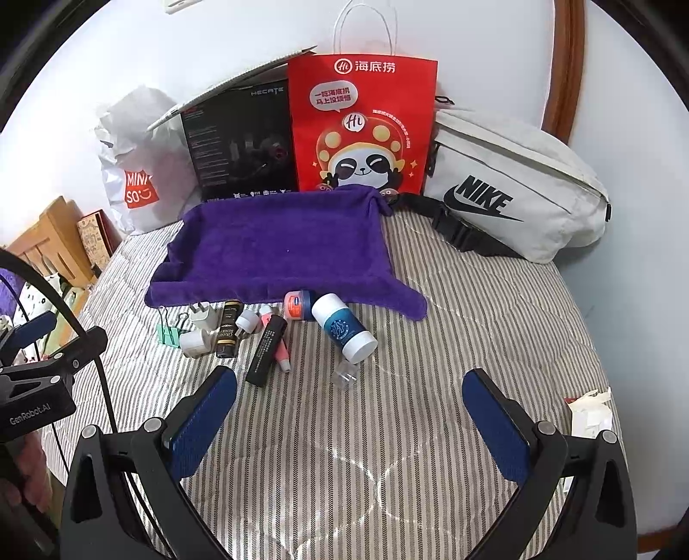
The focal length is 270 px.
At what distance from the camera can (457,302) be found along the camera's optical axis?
0.321 meters

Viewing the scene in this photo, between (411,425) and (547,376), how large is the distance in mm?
188

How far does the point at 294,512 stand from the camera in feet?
0.556

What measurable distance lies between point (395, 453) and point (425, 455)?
0.029 meters

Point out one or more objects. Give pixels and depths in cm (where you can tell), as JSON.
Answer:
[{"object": "clear cap", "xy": [346, 373]}, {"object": "black tube", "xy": [267, 350], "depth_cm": 26.0}]

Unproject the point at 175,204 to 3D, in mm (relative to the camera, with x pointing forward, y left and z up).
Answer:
(428, 352, 176)

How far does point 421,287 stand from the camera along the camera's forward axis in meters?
0.341

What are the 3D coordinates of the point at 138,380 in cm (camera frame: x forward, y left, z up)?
(24.4, 27.1, -11.2)

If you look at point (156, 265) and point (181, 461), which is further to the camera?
point (156, 265)

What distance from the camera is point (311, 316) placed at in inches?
11.61

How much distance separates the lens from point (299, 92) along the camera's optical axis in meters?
0.315

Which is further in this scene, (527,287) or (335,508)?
(527,287)

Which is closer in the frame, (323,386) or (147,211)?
(323,386)

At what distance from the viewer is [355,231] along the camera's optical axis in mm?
405

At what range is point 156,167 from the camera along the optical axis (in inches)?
13.16

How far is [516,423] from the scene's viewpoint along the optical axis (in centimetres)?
6.4

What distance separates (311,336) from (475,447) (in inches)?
8.40

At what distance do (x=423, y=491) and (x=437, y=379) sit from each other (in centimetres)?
11.9
